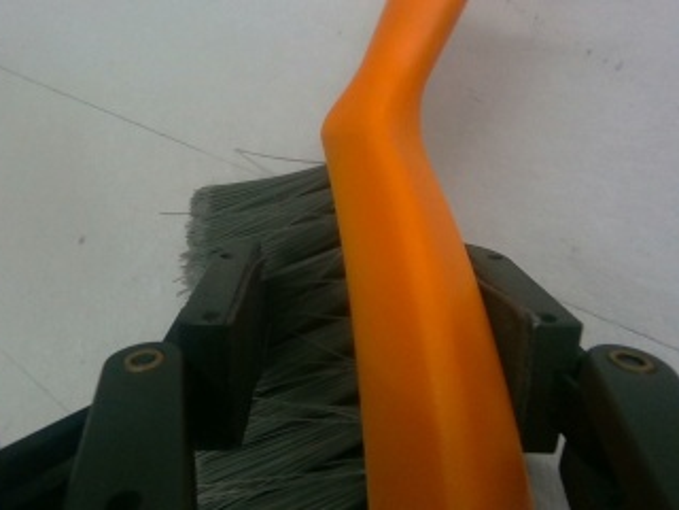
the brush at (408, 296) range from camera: 7.9 cm
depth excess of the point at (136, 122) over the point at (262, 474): 7.7 cm
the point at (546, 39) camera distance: 14.2 cm
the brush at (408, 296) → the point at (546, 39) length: 10.9 cm
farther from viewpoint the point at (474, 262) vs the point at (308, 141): the point at (308, 141)
